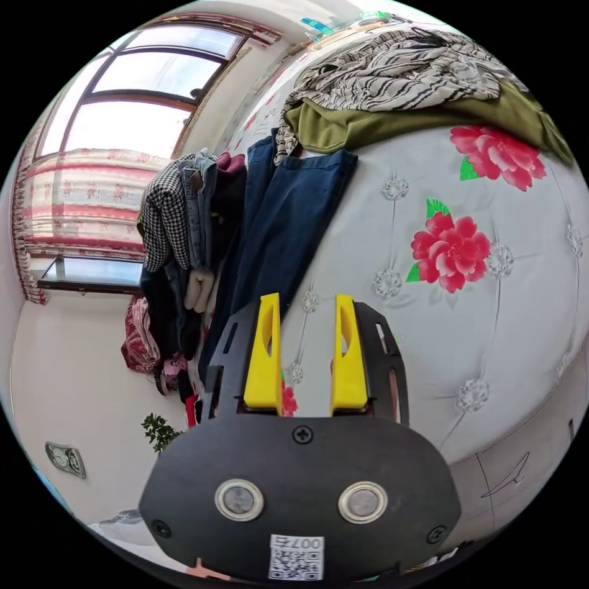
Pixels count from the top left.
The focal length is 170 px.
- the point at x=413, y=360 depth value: 12.4 cm
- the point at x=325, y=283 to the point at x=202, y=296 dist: 54.0 cm
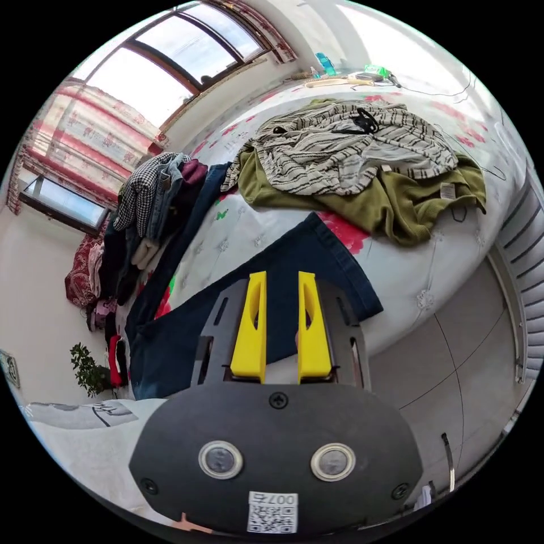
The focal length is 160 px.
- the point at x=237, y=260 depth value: 33.3 cm
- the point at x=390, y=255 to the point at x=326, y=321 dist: 18.8 cm
